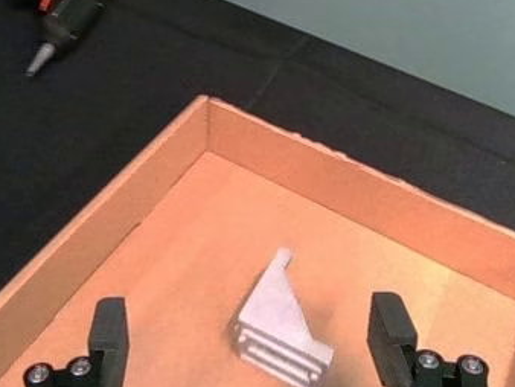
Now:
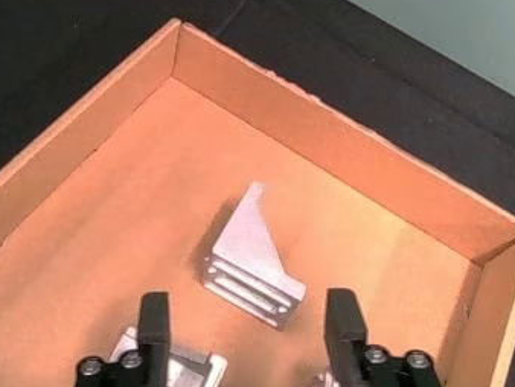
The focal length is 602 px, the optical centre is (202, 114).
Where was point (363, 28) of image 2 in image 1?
[393, 85]
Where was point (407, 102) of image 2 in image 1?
[444, 152]
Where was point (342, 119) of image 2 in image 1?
[370, 172]
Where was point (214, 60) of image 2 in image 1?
[242, 129]
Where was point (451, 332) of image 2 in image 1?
[511, 382]
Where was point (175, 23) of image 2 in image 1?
[203, 99]
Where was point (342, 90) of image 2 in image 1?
[376, 147]
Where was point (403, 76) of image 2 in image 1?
[438, 127]
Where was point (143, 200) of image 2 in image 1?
[185, 268]
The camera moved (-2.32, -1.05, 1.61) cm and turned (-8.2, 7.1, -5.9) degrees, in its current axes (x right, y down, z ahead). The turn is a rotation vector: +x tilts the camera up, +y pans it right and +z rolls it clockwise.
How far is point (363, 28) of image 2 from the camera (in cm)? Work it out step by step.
Match in image 1: (393, 85)
Lens distortion: small
Without the rotation = (393, 85) rotated by (8.2, -7.1, 5.9) degrees = (322, 16)
Parallax in x = 322 - 363 = -41 px
Pixels from centre = 322 - 202 = 120 px
Depth = (focal length * move right - pixels from centre * move ahead) / parallax = (602 * (-2.32) - 120 * 1.61) / (-41) = (-1396.64 - 193.2) / (-41) = -1589.84 / (-41) = 38.8 cm
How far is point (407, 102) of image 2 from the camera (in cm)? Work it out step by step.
Match in image 1: (444, 152)
Lens distortion: small
Without the rotation = (444, 152) rotated by (8.2, -7.1, 5.9) degrees = (360, 86)
Parallax in x = 360 - 407 = -47 px
Pixels from centre = 360 - 202 = 158 px
Depth = (focal length * move right - pixels from centre * move ahead) / parallax = (602 * (-2.32) - 158 * 1.61) / (-47) = (-1396.64 - 254.38) / (-47) = -1651.02 / (-47) = 35.1 cm
